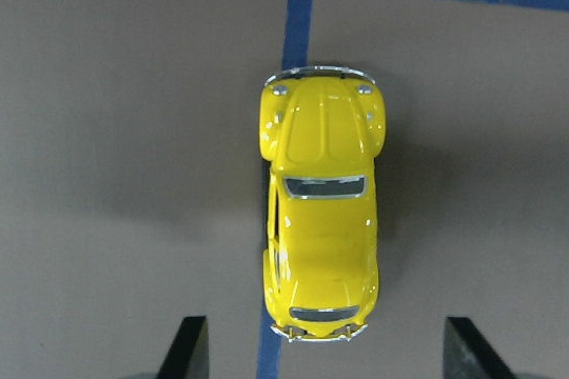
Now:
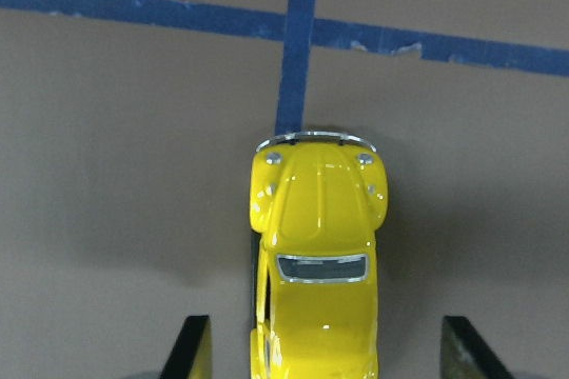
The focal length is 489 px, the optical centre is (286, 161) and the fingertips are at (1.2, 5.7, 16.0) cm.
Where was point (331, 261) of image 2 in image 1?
[333, 181]
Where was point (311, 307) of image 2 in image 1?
[315, 221]
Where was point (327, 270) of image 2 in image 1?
[329, 188]
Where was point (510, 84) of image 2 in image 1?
[504, 19]
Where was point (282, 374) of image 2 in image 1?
[292, 286]
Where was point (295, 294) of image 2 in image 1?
[301, 209]
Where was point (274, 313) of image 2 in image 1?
[282, 228]
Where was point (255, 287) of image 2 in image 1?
[267, 213]
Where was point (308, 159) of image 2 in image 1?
[311, 90]
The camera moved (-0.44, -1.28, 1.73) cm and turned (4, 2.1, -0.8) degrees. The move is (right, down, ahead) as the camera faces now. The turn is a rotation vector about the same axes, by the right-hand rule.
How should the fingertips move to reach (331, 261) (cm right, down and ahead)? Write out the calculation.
Same point in image 1: (333, 181)
Lens distortion: small
Corrected for the turn = (333, 181) rotated by (-4, -2.1, 0.8) degrees = (315, 216)
Shift in y = 216 - 261 = -45 px
Pixels from centre = 216 - 161 = 55 px
Depth = (focal length * move down - pixels from centre * move ahead) / shift = (489 * (-1.28) - 55 * 1.73) / (-45) = (-625.92 - 95.15) / (-45) = -721.07 / (-45) = 16.0 cm
Right of the camera = (x - centre x) * depth / focal length = (331 - 286) * 16.0 / 489 = 1.5 cm
Down from the camera = (y - centre y) * depth / focal length = (261 - 161) * 16.0 / 489 = 3.3 cm
From the fingertips = (right, down, depth) - fingertips = (1.5, 3.3, 16.0) - (1.2, 5.7, 16.0) = (0.3, -2.4, 0.0) cm
Is that point where the fingertips would close? no
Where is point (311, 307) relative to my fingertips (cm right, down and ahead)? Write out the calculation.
Same point in image 1: (315, 221)
Lens distortion: small
Corrected for the turn = (315, 221) rotated by (-4, -2.1, 0.8) degrees = (296, 256)
Shift in y = 256 - 307 = -51 px
Pixels from centre = 256 - 161 = 95 px
Depth = (focal length * move down - pixels from centre * move ahead) / shift = (489 * (-1.28) - 95 * 1.73) / (-51) = (-625.92 - 164.35) / (-51) = -790.27 / (-51) = 15.5 cm
Right of the camera = (x - centre x) * depth / focal length = (311 - 286) * 15.5 / 489 = 0.8 cm
Down from the camera = (y - centre y) * depth / focal length = (307 - 161) * 15.5 / 489 = 4.6 cm
From the fingertips = (right, down, depth) - fingertips = (0.8, 4.6, 15.5) - (1.2, 5.7, 16.0) = (-0.4, -1.1, -0.5) cm
Is that point where the fingertips would close? maybe
